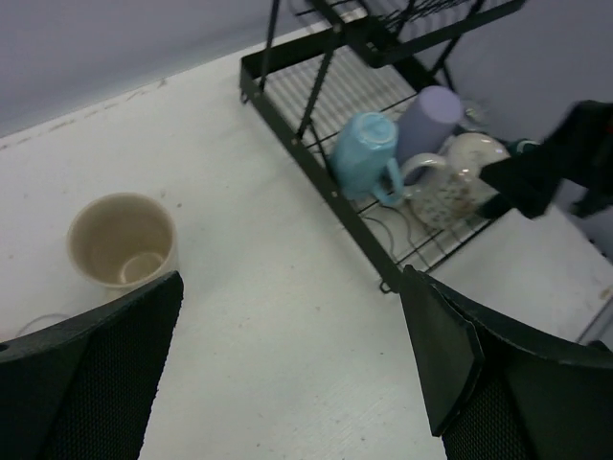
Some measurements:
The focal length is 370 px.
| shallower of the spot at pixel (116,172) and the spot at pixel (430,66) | The spot at pixel (116,172). |
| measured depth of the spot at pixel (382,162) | 46 centimetres. |
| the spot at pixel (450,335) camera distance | 10 centimetres. |
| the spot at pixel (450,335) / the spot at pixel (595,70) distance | 66 centimetres. |
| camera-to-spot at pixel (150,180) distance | 51 centimetres. |
